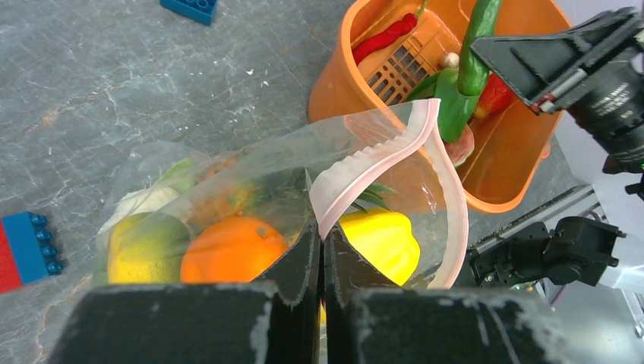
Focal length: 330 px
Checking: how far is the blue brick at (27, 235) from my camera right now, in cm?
29 cm.
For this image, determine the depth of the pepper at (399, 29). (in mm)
518 mm.
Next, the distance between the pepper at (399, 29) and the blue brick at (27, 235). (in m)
0.53 m.
